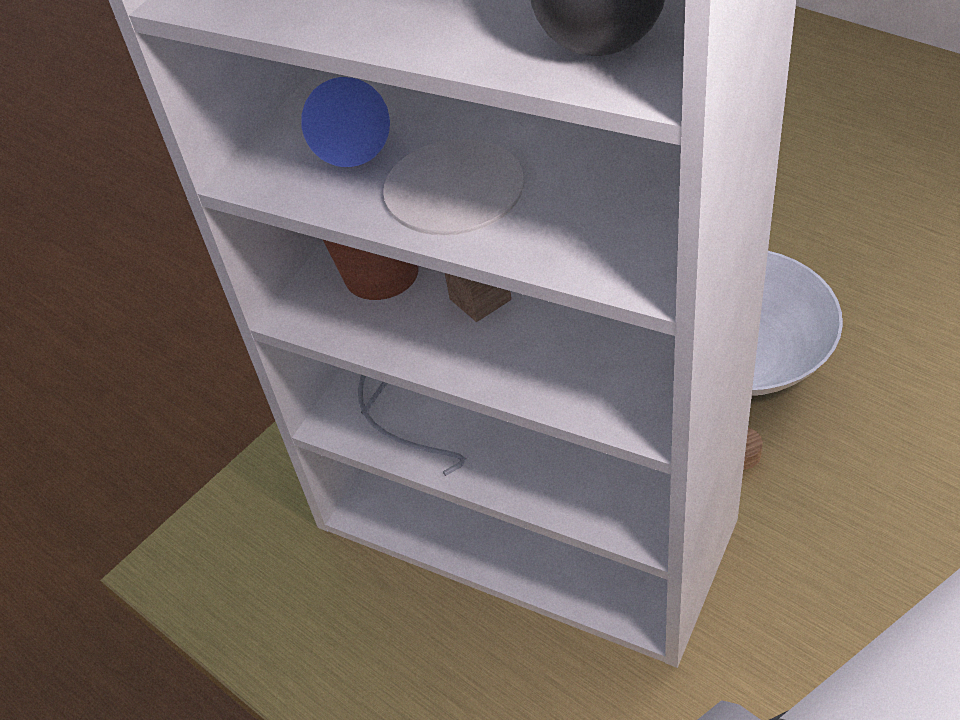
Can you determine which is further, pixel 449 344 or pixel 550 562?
pixel 550 562

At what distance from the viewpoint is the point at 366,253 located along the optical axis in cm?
79.0

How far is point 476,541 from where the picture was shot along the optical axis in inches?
39.22

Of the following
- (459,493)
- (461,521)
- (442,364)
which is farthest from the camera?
(461,521)

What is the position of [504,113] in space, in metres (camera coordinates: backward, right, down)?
(-0.754, 0.017, -0.167)

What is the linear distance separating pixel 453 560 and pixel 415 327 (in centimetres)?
26.6

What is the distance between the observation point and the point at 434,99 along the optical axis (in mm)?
773

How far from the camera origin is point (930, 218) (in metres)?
1.219

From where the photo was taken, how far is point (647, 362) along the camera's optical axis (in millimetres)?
767

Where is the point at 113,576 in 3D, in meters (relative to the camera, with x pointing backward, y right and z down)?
(-1.027, -0.337, 0.199)

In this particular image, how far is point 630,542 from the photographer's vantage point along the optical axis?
826 millimetres

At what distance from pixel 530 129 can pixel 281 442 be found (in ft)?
1.629

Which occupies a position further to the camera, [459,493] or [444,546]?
[444,546]

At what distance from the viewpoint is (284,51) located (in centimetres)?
59.7

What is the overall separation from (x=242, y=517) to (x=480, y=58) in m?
0.616

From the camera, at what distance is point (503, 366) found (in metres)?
0.779

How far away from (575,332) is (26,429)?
1.927m

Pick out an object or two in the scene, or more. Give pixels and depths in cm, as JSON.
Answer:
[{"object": "ball", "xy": [345, 122], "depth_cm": 69.1}]
